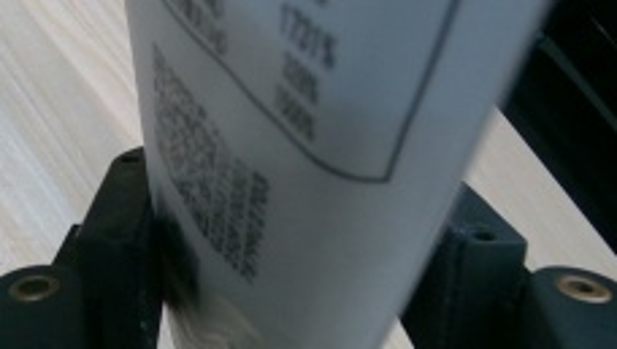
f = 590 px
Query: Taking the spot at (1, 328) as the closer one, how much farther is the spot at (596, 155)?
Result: ~118.5 cm
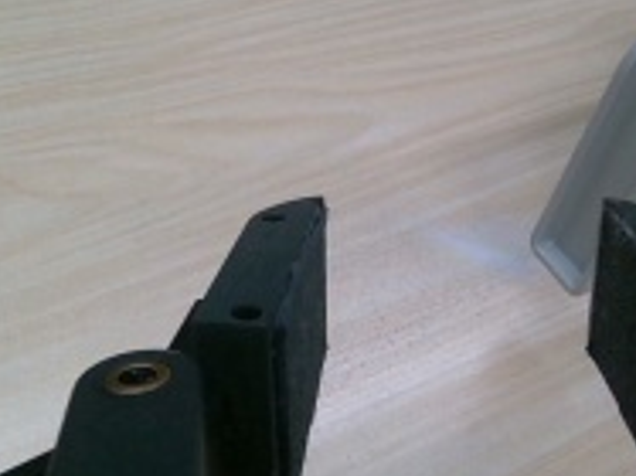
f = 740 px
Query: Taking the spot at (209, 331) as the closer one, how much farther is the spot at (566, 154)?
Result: ~17.8 cm
